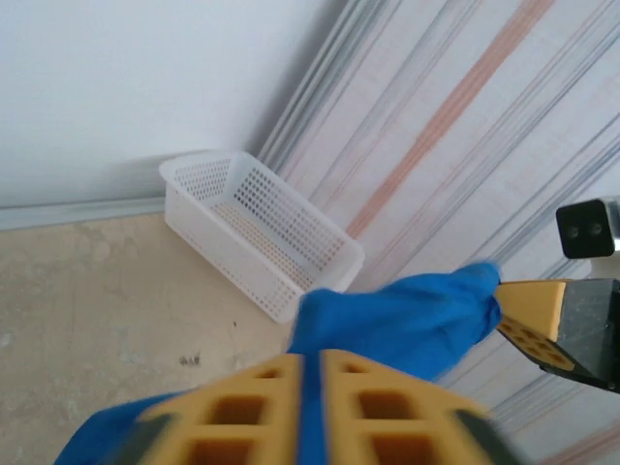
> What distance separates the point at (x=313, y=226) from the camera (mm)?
The depth is 781mm.
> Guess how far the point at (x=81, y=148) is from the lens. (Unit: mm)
About 584mm.
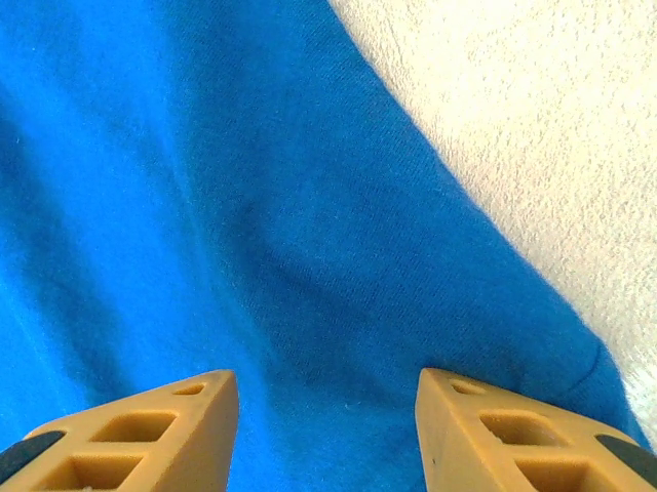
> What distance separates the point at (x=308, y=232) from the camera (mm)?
The depth is 98mm.
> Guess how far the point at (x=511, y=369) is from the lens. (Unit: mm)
About 84mm.
